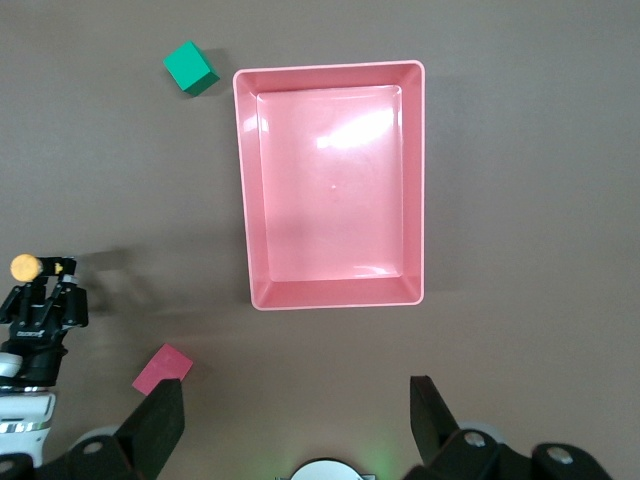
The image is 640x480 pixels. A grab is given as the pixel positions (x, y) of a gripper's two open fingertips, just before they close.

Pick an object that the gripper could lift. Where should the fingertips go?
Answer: [[175, 84], [214, 55]]

